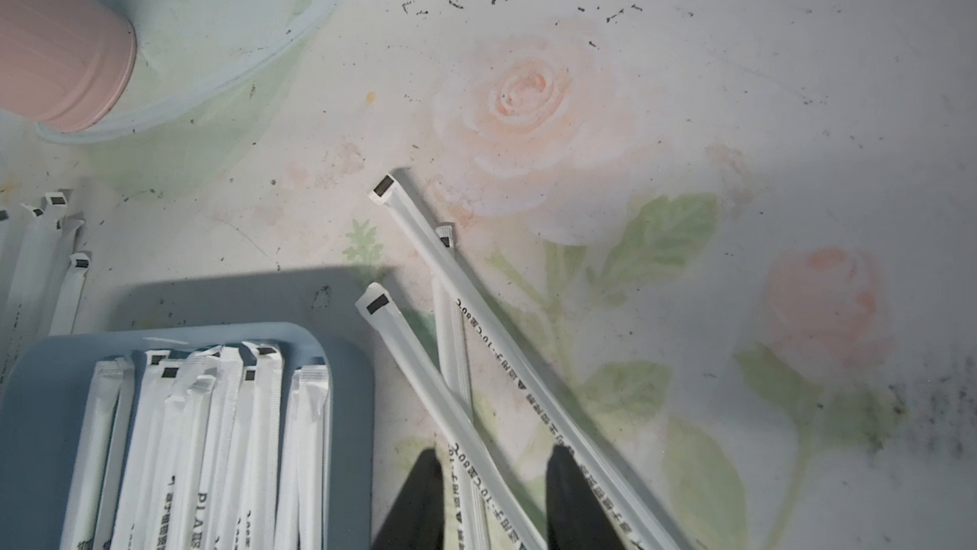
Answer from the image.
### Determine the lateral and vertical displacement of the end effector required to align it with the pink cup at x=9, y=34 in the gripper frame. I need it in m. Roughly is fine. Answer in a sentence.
Adjust 0.28 meters to the left and 0.08 meters up.

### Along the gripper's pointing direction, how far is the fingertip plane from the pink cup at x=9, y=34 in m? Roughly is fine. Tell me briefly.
0.19 meters.

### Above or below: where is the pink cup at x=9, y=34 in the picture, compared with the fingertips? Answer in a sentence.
The pink cup at x=9, y=34 appears above the fingertips in the picture.

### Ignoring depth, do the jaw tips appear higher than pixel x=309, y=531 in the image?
Yes.

